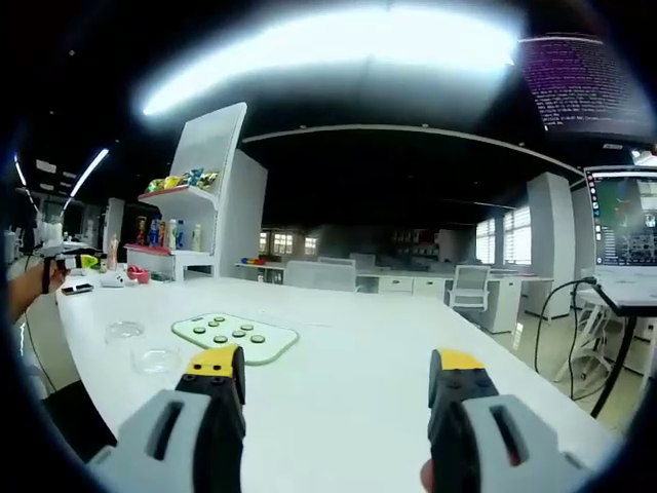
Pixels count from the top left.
> what is distance between the spot at pixel (398, 101) and the spot at pixel (348, 275)
1: 6.96 metres
2: 3.31 metres
3: 4.80 metres
4: 2.29 metres
4: 2.29 metres
> Give me the range from the camera to the spot at pixel (414, 108).
1: 4.83 metres
2: 10.37 metres
3: 22.30 metres
4: 2.25 metres
4: 2.25 metres
> please estimate depth for the spot at pixel (244, 139)
1: 6.52 metres
2: 3.03 metres
3: 1.41 metres
4: 14.04 metres
2: 3.03 metres
